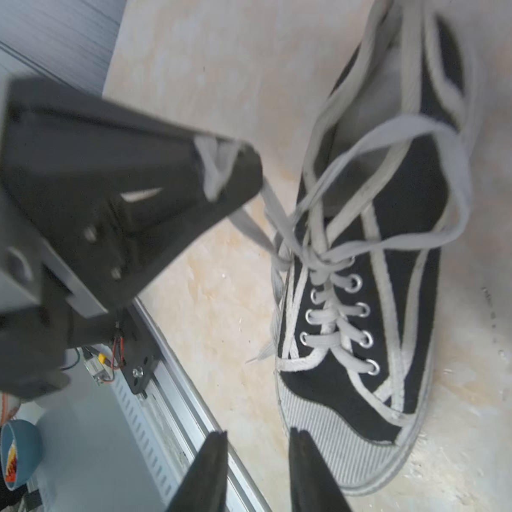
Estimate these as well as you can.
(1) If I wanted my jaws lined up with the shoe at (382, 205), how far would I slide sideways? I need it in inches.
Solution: right: 2.0 inches
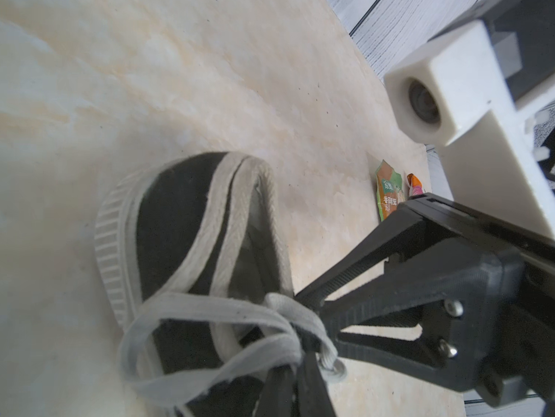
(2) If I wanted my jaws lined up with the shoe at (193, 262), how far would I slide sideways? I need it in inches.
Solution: left: 1.1 inches
